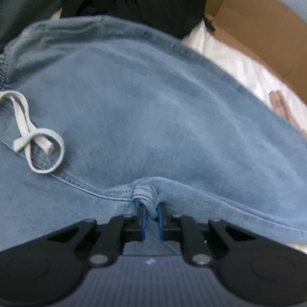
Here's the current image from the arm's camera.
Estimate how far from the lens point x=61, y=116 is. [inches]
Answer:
6.9
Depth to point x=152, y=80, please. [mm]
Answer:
215
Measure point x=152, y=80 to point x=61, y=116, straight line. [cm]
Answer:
12.0
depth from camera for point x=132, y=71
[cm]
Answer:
21.3
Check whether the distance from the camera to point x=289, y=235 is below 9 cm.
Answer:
No.
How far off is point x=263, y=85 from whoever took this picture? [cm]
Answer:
29.8
